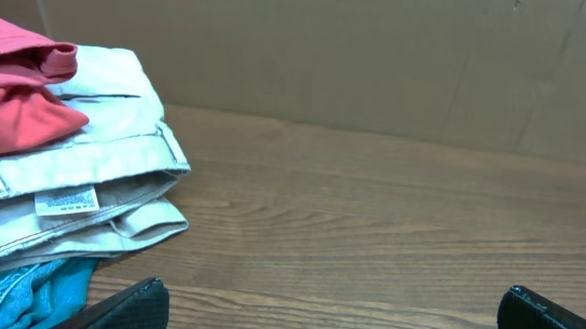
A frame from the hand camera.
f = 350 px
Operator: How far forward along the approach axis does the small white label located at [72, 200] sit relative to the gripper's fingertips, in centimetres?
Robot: Approx. 15 cm.
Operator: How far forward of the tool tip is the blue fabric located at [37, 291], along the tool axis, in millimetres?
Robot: Approx. 110 mm.
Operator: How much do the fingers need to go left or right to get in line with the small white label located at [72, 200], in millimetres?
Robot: Left 194 mm.
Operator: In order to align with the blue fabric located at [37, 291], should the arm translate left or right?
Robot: Left.
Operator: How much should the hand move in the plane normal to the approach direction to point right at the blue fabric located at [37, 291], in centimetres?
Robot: Left 21 cm; down 11 cm.
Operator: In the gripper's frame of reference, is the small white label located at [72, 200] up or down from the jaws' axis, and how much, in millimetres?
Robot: Down 57 mm.
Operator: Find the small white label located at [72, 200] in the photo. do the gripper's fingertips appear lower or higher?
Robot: Lower.
